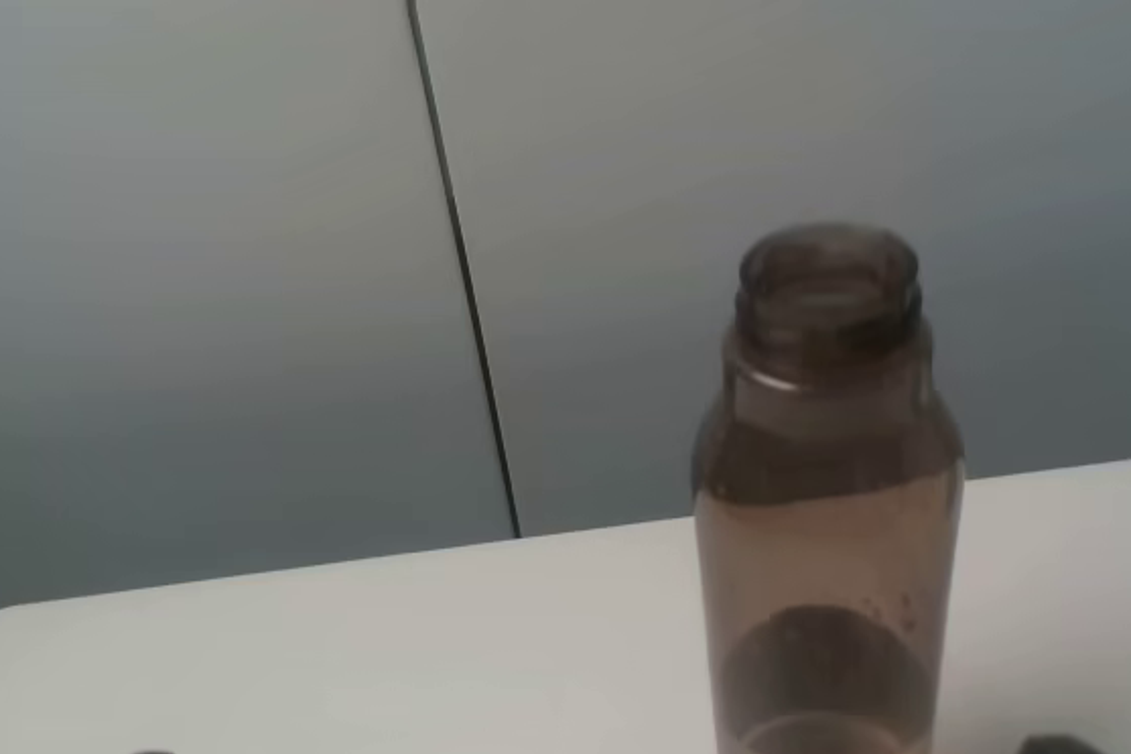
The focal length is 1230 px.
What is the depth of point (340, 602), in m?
0.511
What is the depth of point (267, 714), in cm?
46.5
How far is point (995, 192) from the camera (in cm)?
58.9
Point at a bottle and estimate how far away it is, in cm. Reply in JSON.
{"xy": [829, 446], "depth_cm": 27.3}
